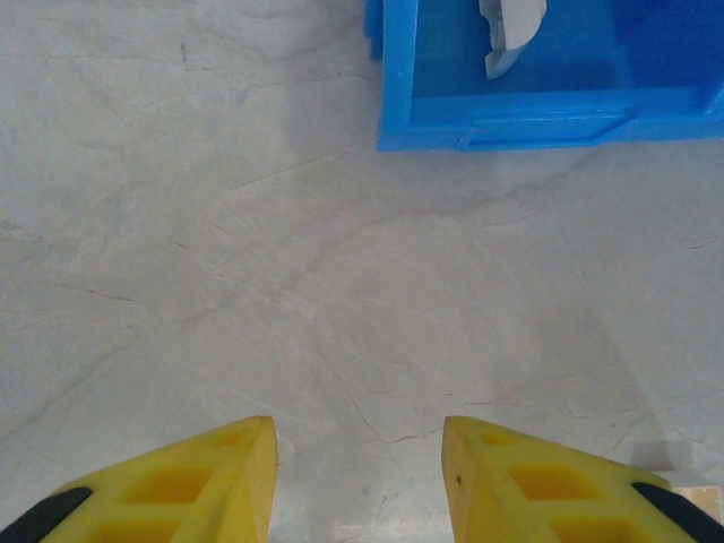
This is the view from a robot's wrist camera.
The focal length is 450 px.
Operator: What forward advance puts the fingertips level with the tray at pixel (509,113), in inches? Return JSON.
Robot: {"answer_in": 5.3}
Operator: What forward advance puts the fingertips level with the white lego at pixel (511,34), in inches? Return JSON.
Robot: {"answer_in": 6.9}
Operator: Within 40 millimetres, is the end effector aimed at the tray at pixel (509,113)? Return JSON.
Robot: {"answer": false}
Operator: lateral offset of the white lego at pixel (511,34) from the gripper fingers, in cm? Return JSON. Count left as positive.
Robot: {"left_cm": -7.6}
